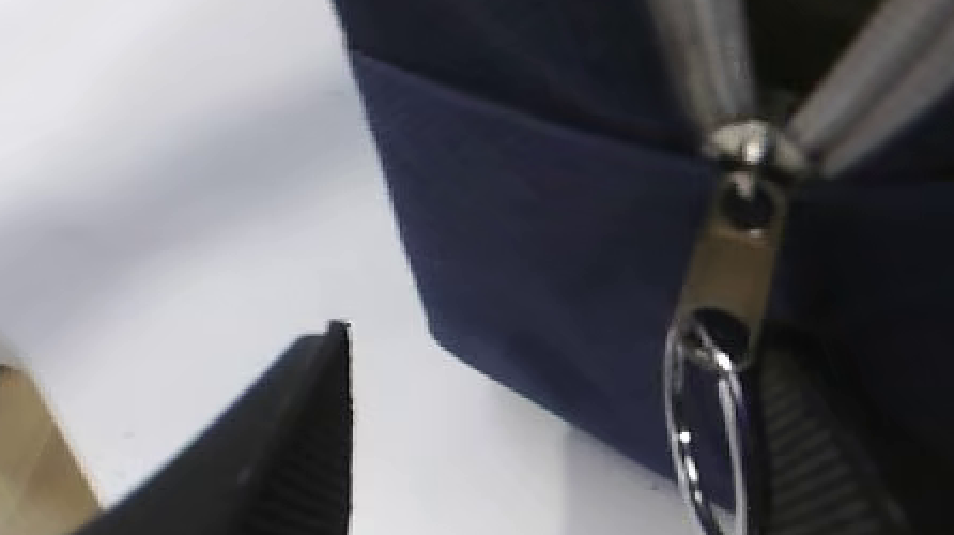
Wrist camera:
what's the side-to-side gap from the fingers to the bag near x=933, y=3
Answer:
26 millimetres right
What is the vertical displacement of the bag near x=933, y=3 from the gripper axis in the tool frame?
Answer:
54 millimetres up
